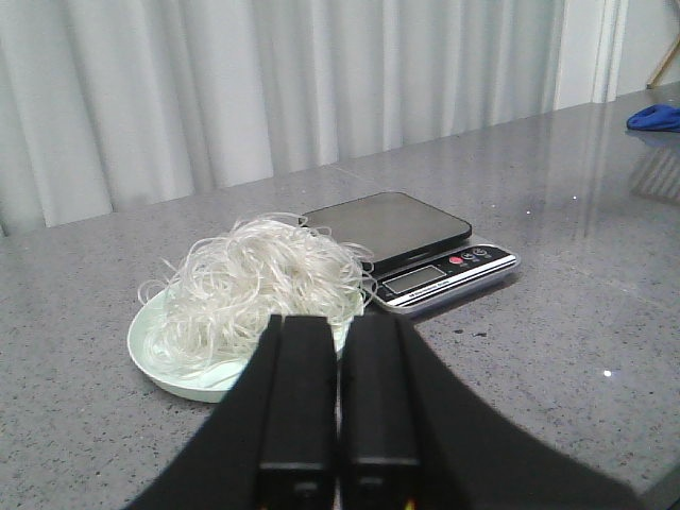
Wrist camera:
From where the picture was taken, the desk located at (553, 351) is about 381 mm away.
Looking through the camera, the spot at (394, 457) is about 77 mm away.
When the spot at (660, 72) and the spot at (114, 335) are compared by camera distance, the farther is the spot at (660, 72).
From the camera's viewpoint, the closer of the spot at (633, 362) and the spot at (456, 323) is the spot at (633, 362).
Comparing the spot at (556, 203) with the spot at (653, 249), the nearer to the camera is the spot at (653, 249).
